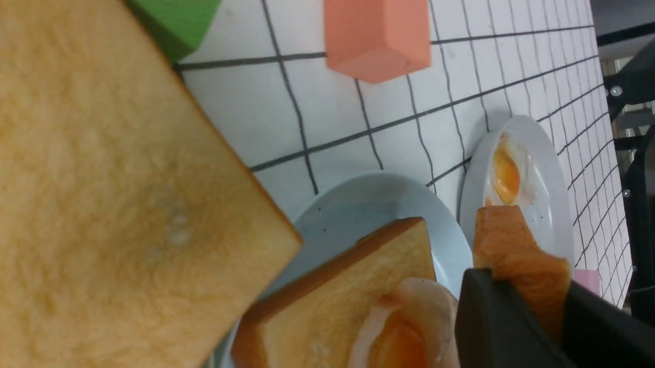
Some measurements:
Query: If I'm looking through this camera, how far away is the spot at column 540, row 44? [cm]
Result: approx. 48.1cm
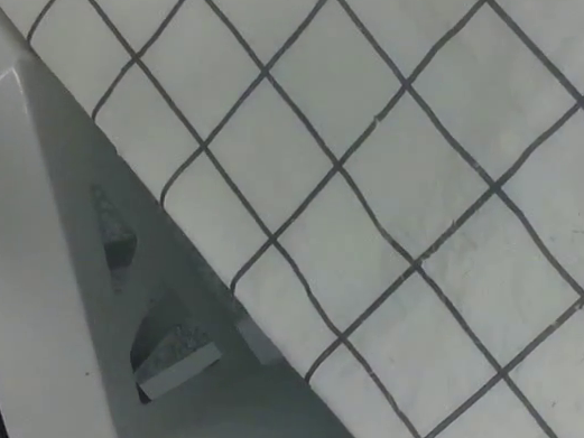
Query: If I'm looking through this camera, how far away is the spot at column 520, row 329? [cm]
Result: approx. 33.0cm
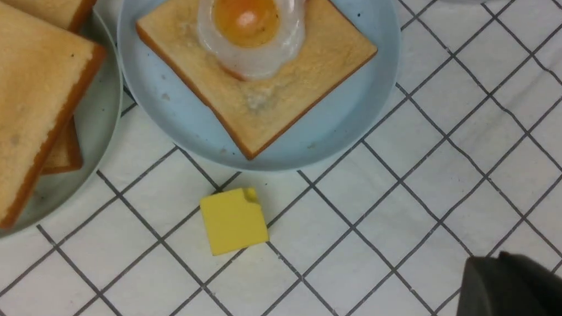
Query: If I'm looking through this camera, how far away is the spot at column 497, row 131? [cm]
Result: approx. 35.8cm
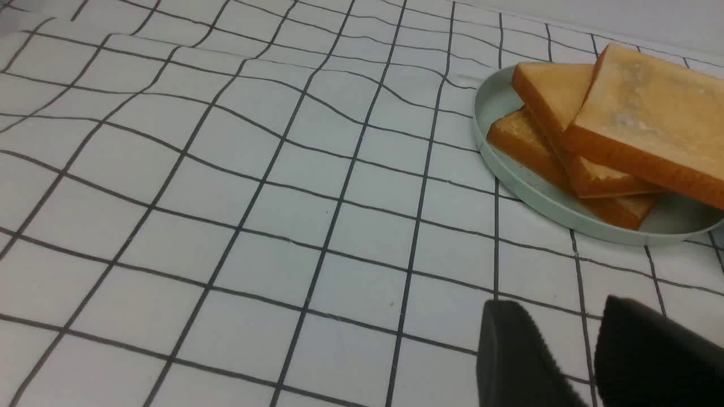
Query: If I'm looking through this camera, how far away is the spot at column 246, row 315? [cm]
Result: approx. 23.5cm
